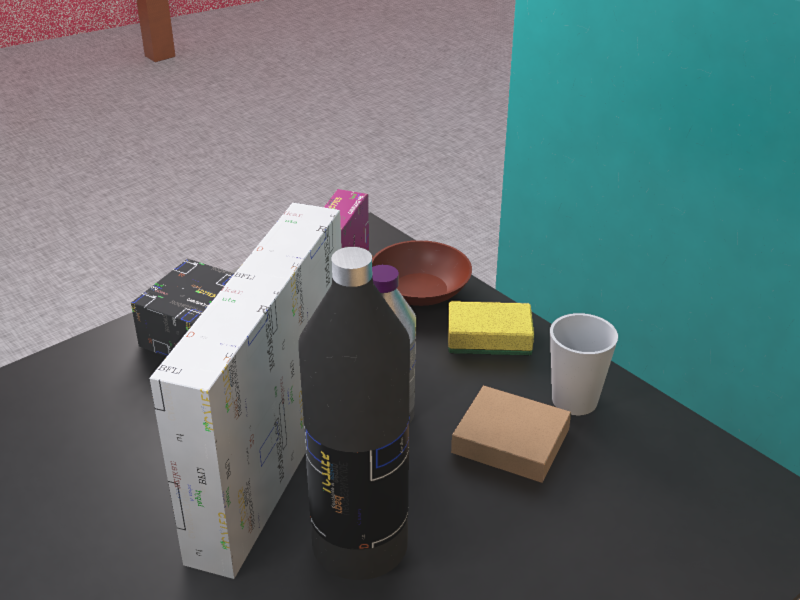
Question: From the camera's viewpoint, is the bottle at pixel (356,423) closer in than the sponge at pixel (490,328)? (yes/no)
Answer: yes

Question: Determine the distance from the bottle at pixel (356,423) to the box at pixel (243,392).
Answer: It comes to 110 millimetres.

Question: The box at pixel (243,392) — depth?
Answer: 837 millimetres, roughly.

Question: Guess how far point (543,311) is from the lens.
Answer: The camera is 1650 millimetres from point (543,311).

Question: camera-to-point (136,277) minus camera-to-point (514,318)?
Answer: Point (136,277) is farther by 1547 millimetres.

Question: Please report the distance between the lens and point (254,86).
Answer: Roughly 3740 millimetres from the viewpoint.

Question: Length of the straight line joining point (799,586) and the sponge at pixel (490,328)?
Answer: Best guess: 420 millimetres.

Question: Point (236,461) is how far from the camera?
Answer: About 850 millimetres.

